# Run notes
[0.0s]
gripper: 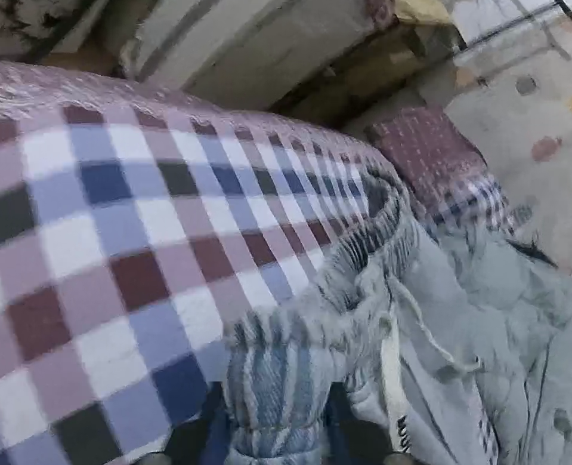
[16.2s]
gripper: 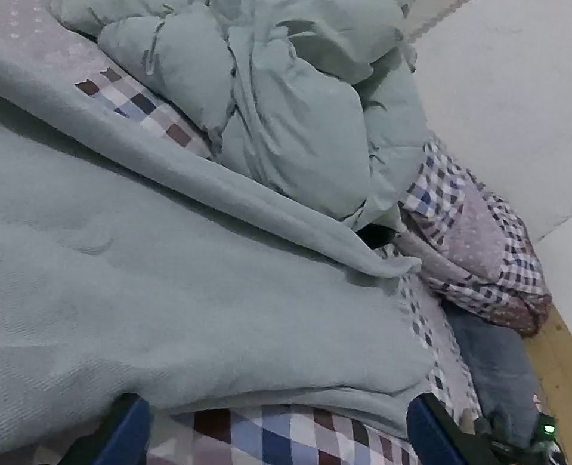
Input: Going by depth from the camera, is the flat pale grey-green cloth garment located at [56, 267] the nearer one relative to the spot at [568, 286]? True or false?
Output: true
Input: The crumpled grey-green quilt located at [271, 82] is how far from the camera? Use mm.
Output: about 330 mm
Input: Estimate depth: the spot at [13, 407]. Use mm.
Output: about 78 mm
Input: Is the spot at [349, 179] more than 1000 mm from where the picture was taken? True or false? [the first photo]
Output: false
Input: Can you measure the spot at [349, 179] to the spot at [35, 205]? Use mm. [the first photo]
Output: about 417 mm
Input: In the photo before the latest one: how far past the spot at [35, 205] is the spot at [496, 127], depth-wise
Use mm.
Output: about 1055 mm
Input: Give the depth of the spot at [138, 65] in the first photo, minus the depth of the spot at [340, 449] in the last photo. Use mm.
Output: 671 mm
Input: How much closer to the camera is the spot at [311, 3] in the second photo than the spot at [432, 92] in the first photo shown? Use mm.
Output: 945 mm
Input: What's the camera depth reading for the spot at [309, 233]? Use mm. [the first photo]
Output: about 299 mm
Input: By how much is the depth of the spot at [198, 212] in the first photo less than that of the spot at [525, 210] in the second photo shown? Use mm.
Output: 1108 mm
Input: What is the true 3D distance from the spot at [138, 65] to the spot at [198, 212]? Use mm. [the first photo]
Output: about 927 mm
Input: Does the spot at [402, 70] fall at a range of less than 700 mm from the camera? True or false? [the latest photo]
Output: true
